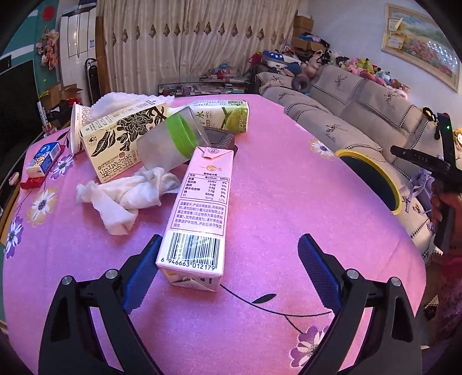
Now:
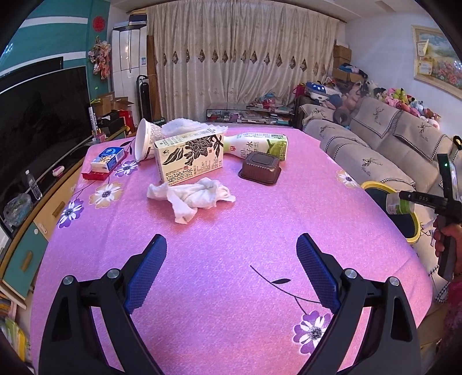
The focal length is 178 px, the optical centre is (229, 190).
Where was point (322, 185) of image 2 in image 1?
[295, 158]
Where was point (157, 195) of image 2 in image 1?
[84, 200]
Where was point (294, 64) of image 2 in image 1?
[250, 34]
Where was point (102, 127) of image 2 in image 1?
[52, 120]
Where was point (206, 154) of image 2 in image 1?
[145, 133]
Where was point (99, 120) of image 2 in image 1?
[48, 114]
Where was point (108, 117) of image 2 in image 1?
[57, 109]
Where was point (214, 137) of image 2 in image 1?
[154, 110]
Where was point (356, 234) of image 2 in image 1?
[344, 217]
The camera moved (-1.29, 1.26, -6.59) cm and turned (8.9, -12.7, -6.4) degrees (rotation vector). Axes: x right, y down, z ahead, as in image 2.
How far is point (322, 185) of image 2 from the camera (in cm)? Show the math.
Same point in image 1: (295, 158)
Lens distortion: too large to triangulate
Estimated depth ≈ 30.5 cm
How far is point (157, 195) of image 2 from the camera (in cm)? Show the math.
Same point in image 1: (84, 200)
Lens distortion: too large to triangulate
Estimated depth ≈ 21.9 cm
